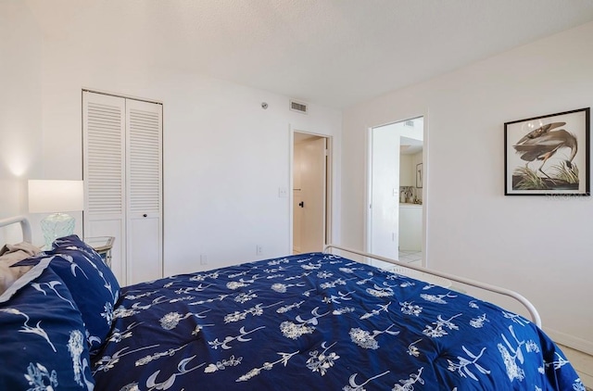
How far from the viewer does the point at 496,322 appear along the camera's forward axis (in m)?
1.12

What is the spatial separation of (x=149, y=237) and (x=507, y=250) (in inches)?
139

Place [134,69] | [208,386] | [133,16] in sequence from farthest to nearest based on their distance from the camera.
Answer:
1. [134,69]
2. [133,16]
3. [208,386]

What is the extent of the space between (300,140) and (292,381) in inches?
172

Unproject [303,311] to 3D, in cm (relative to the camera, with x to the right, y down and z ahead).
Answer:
(3, 55, 125)

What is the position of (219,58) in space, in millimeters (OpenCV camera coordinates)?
(-779, -1376, 2680)

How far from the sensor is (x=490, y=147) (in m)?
2.62

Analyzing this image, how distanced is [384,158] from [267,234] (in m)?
2.16

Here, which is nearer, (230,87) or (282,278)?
(282,278)

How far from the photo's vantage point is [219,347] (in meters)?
0.95

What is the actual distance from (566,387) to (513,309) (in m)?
1.71

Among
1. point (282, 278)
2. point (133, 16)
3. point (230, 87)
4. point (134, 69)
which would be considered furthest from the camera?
point (230, 87)

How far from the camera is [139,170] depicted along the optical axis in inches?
108

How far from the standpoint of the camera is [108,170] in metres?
2.60

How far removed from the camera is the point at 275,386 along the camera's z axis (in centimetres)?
77

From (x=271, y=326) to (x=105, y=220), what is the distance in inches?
91.4

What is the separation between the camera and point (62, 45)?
2.37 meters

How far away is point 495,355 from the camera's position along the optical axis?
0.95 meters

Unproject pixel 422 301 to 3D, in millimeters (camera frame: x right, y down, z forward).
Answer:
(641, 537, 1348)

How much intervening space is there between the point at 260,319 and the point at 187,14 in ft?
7.18

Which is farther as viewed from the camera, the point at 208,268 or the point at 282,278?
the point at 208,268

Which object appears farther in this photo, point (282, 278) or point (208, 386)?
point (282, 278)

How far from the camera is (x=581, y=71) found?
6.90 feet
